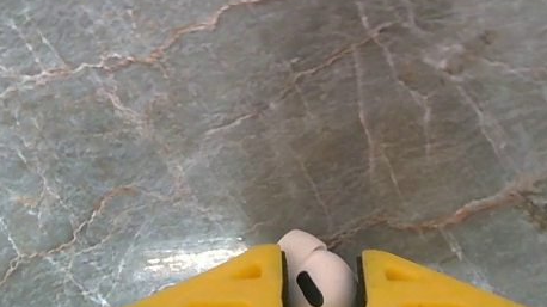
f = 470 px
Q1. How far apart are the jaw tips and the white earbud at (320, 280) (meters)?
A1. The gap is 0.008 meters.

